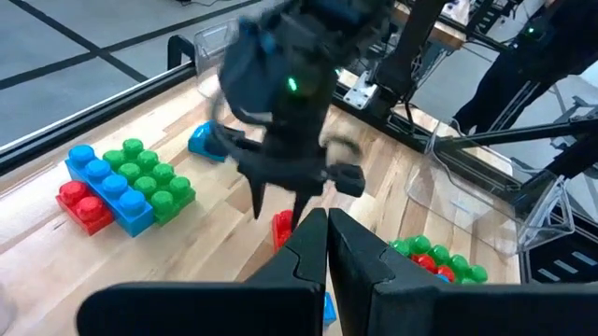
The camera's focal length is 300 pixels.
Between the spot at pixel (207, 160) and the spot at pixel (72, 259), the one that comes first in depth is the spot at pixel (72, 259).
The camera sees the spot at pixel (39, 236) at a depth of 34.9 cm.
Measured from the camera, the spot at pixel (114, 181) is 36.1 cm away.
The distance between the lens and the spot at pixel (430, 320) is 3.9 cm.
